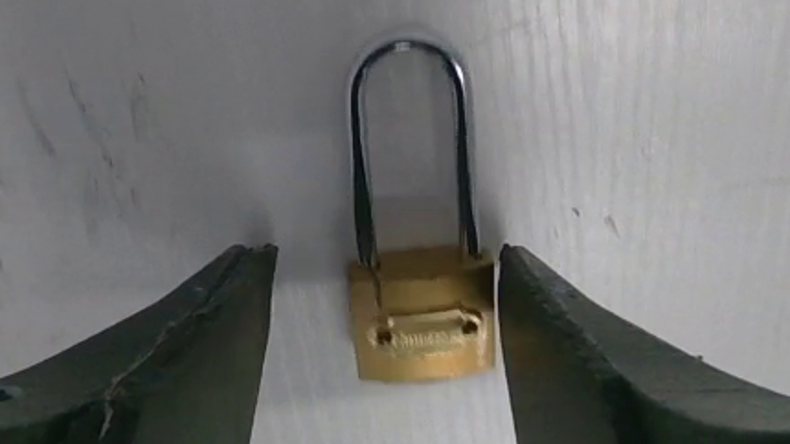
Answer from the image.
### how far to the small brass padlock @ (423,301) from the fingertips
Around 1.2 cm

